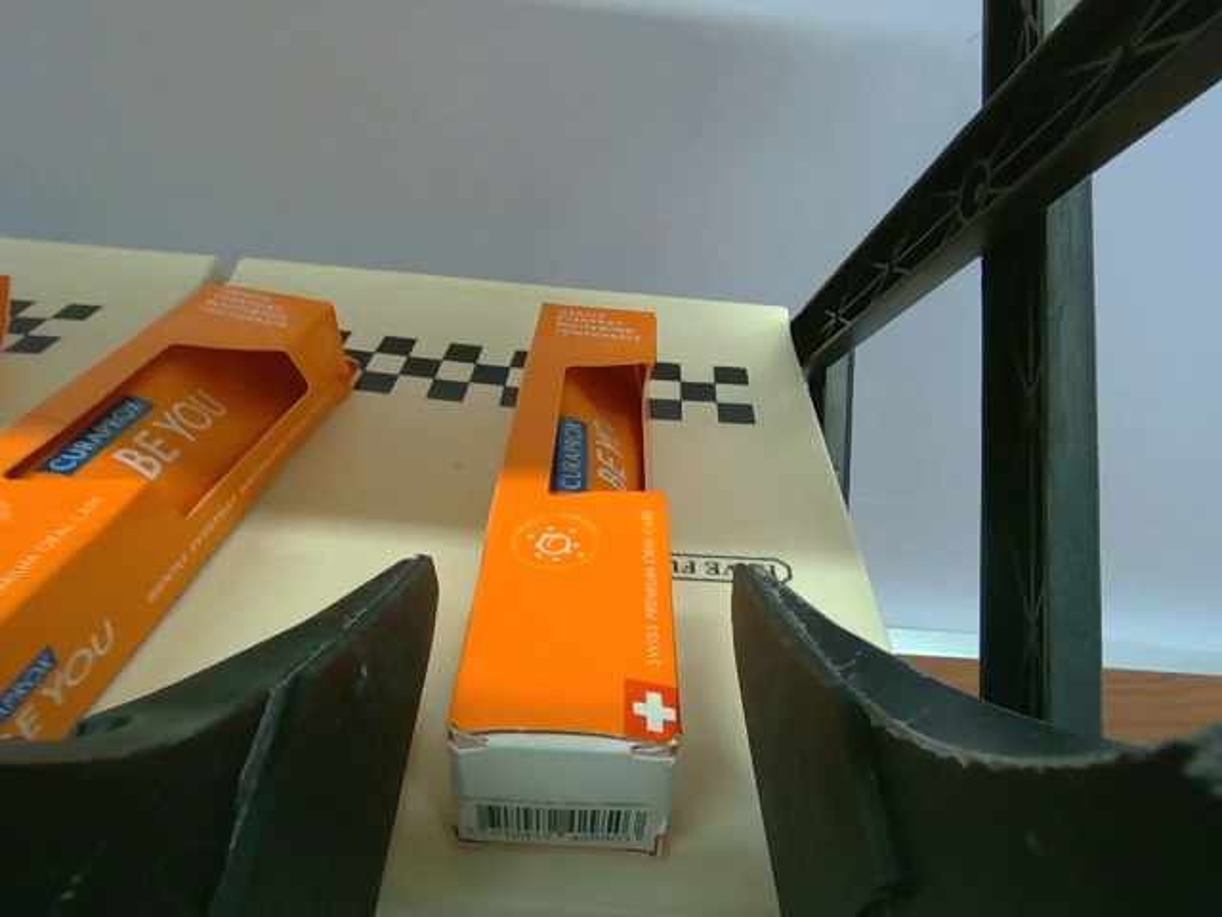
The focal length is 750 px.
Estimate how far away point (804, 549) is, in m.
0.196
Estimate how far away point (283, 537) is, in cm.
18.6
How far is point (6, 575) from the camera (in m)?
0.124
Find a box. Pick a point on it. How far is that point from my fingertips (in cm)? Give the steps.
Where the fingertips would meet: pixel (582, 587), depth ≈ 14.8 cm
Box: pixel (566, 730), depth ≈ 10.9 cm
Forward = object depth − fingertip depth = 10.9 − 14.8 = -3.9 cm
Right of the fingertips ≈ 0.0 cm
Down from the fingertips ≈ 1.5 cm
Straight-line distance = √(forward² + right² + down²) = √((-3.9)² + 0.0² + 1.5²) = 4.2 cm
